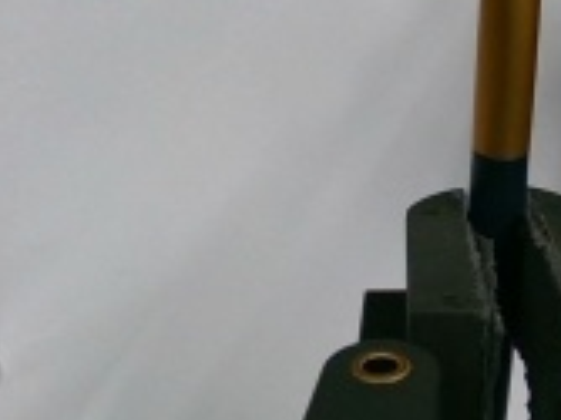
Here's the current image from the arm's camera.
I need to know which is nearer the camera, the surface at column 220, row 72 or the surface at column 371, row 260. the surface at column 371, row 260
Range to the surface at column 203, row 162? ~33.7 cm
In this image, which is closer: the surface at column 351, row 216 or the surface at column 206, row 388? the surface at column 206, row 388
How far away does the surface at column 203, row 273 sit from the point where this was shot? ~29.7 cm
